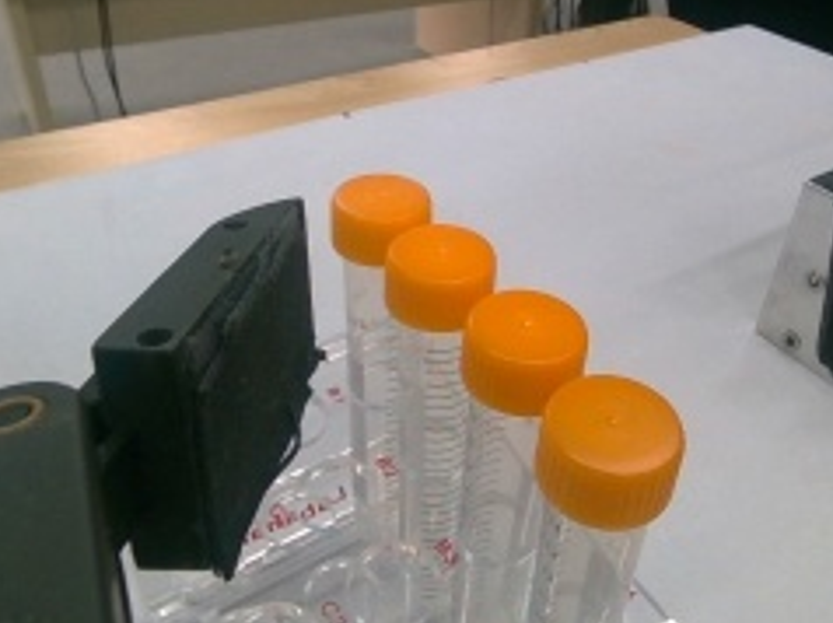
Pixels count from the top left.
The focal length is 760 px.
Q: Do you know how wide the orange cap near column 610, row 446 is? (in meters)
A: 0.019 m
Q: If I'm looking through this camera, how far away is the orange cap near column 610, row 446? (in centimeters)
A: 10.6 cm
